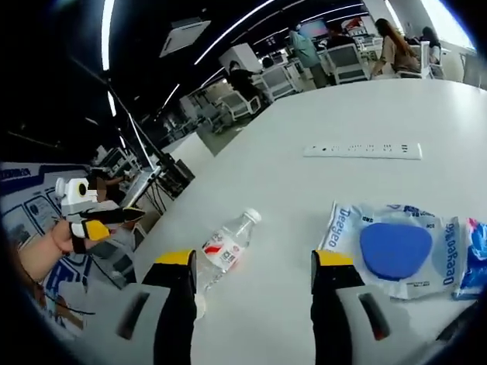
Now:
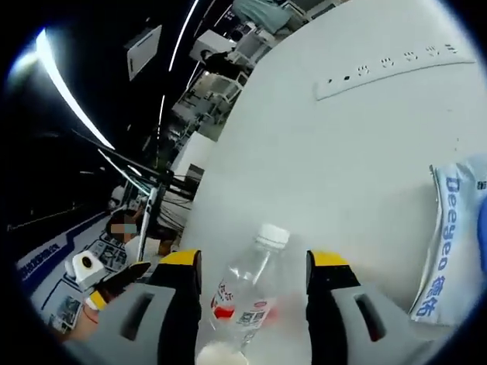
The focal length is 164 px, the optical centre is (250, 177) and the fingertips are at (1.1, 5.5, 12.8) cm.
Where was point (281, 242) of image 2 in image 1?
[256, 219]
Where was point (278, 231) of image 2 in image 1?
[255, 214]
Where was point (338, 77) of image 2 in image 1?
[319, 147]
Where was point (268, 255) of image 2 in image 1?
[247, 223]
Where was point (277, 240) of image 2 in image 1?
[254, 217]
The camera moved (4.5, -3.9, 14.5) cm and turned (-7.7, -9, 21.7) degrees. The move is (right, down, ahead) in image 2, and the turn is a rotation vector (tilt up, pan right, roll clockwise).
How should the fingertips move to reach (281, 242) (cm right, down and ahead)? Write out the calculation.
Match in image 1: (256, 219)
Lens distortion: small
Without the rotation = (256, 219) rotated by (7.7, 9, -21.7) degrees = (292, 187)
Shift in y = 187 − 242 = -55 px
Pixels from centre = 187 − 177 = 10 px
Depth = (focal length × move down − pixels from centre × move ahead) ÷ shift = (164 × (-3.9) − 10 × 14.5) ÷ (-55) = (-639.6 − 145) ÷ (-55) = -784.6 ÷ (-55) = 14.3 cm
Right of the camera ≈ 2.9 cm
Down from the camera ≈ 6.0 cm
Offset = (right, down, depth) − fingertips = (2.9, 6.0, 14.3) − (1.1, 5.5, 12.8) = (1.8, 0.5, 1.5) cm
Between the fingers? no
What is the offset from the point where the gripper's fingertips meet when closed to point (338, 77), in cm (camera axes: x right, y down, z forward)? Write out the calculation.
Match in image 1: (319, 147)
Lens distortion: too large to triangulate
Depth by eye ≈ 19.3 cm
Right of the camera ≈ 13.6 cm
Down from the camera ≈ -15.5 cm
Offset = (right, down, depth) − fingertips = (13.6, -15.5, 19.3) − (1.1, 5.5, 12.8) = (12.5, -21.0, 6.5) cm
Between the fingers? no
